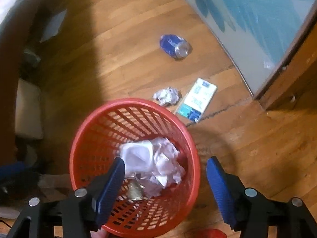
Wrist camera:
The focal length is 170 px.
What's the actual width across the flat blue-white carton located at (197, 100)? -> Just about 3.2 inches.
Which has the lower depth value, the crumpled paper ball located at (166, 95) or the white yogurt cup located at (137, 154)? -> The white yogurt cup is closest.
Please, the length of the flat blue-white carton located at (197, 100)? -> It's about 5.8 inches long.
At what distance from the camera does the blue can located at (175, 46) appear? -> It's about 22.2 inches away.
